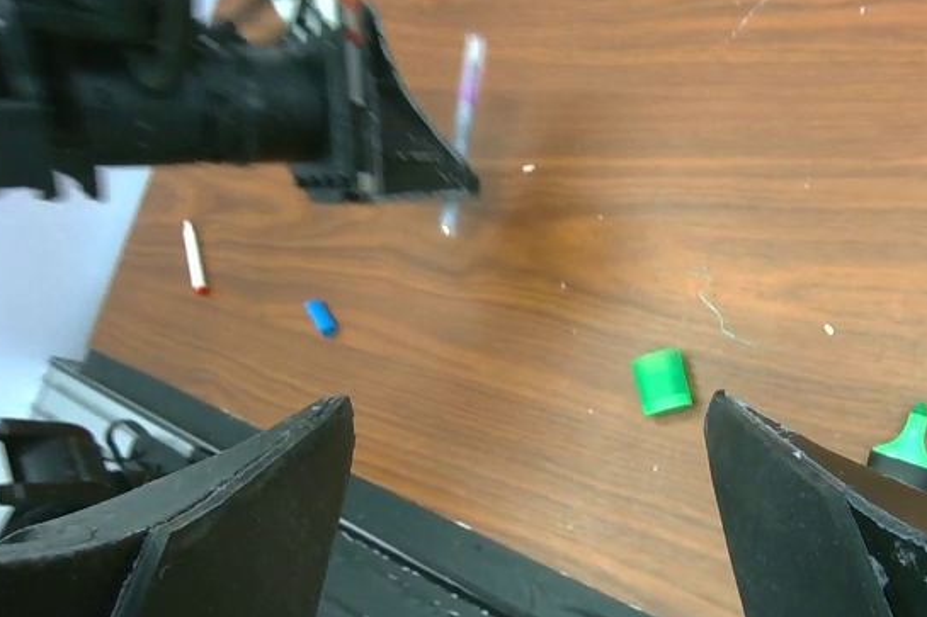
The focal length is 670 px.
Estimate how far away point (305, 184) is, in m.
0.37
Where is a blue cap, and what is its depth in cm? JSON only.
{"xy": [320, 313], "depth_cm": 49.3}
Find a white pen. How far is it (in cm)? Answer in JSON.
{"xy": [191, 245], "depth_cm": 60.1}
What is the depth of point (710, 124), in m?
0.38
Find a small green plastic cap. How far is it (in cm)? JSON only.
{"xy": [660, 371], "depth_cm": 34.7}
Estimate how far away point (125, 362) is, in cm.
62.4
